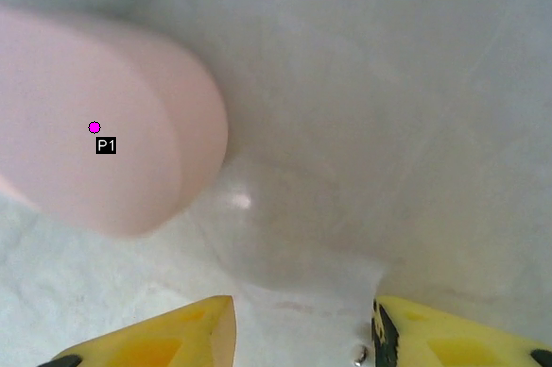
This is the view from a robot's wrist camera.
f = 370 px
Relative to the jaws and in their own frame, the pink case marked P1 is 3.8 centimeters to the left, 5.1 centimeters up and 0.5 centimeters back.
